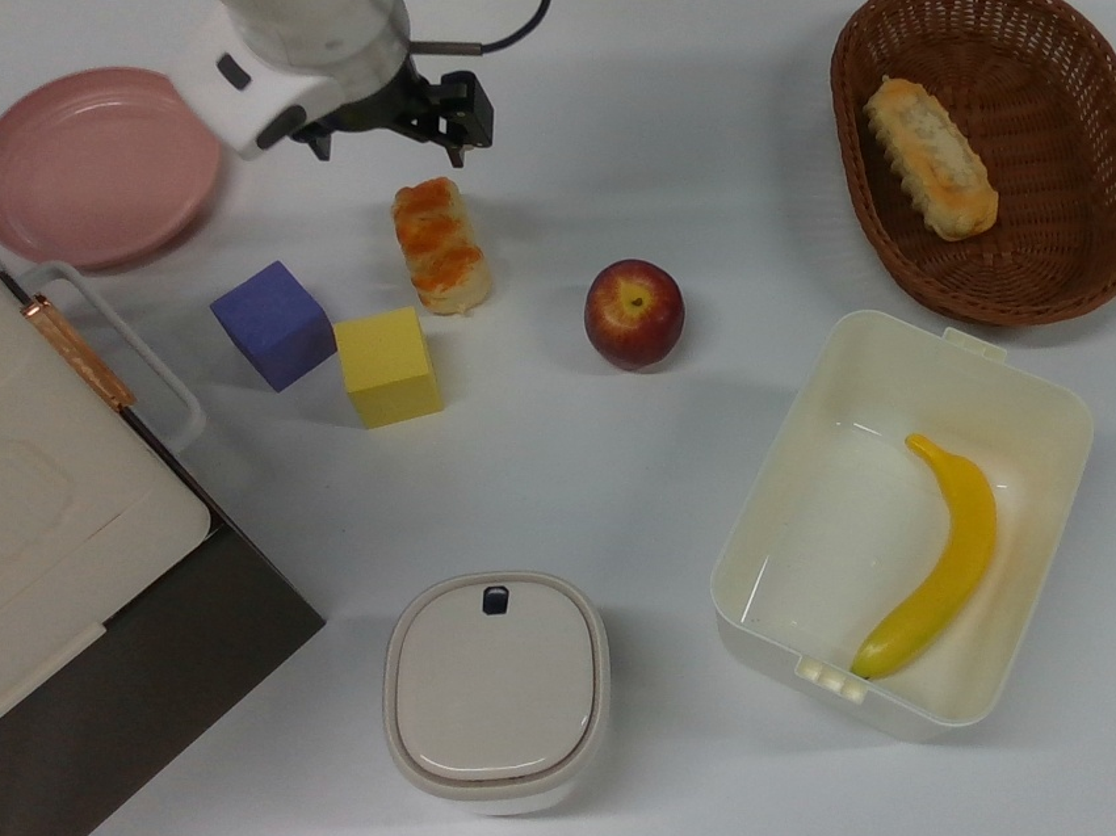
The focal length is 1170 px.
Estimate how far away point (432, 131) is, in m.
0.76
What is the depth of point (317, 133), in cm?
76.2
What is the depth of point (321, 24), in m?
0.58
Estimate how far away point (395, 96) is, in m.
0.69
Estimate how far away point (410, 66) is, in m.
0.70
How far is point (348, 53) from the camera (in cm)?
60.7
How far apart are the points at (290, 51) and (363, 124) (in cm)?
10.1
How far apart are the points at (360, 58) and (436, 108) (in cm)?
15.2
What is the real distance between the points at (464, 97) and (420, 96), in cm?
2.6
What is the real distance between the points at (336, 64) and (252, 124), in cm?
5.7
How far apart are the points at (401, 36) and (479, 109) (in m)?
0.12
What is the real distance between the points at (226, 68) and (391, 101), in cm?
10.0
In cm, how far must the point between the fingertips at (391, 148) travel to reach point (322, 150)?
4.8
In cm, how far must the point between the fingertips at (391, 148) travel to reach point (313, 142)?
5.6
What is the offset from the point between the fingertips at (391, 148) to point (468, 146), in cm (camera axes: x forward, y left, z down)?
-2.3, -5.9, 0.3
